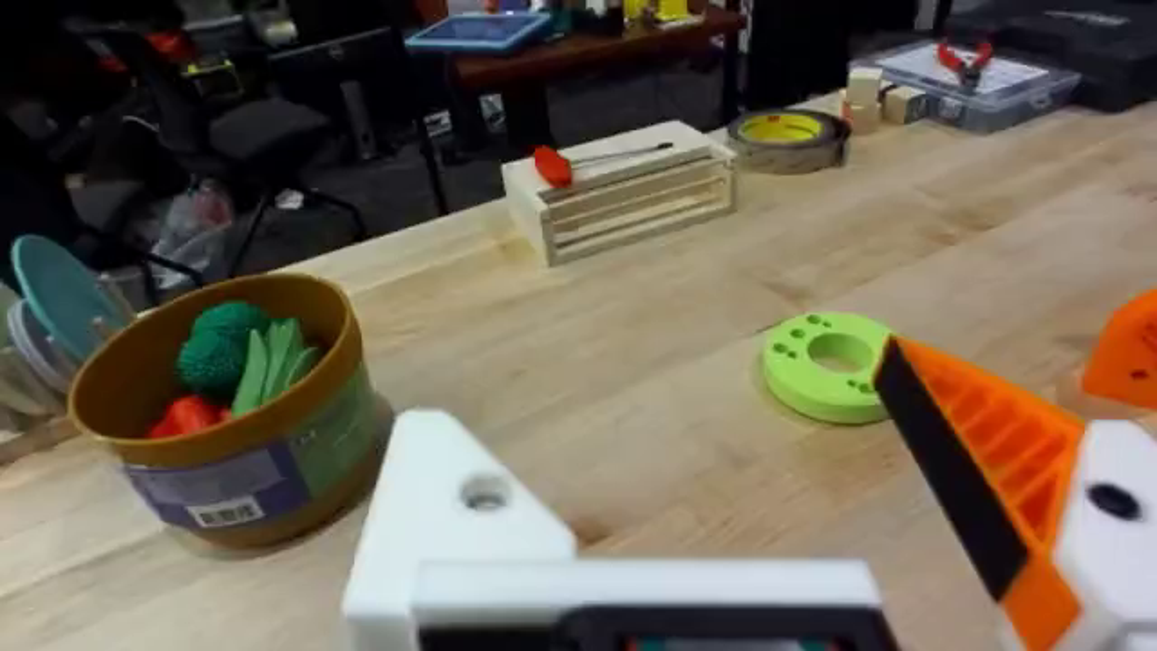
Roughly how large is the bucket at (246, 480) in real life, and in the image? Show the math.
Physical size ≈ 15.5 cm
Edges: (181, 297), (289, 538)
Size in the image = √((289 - 181)² + (538 - 297)²) = 264 px
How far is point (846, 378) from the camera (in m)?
0.386
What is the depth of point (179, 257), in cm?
241.9
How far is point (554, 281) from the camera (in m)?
0.538
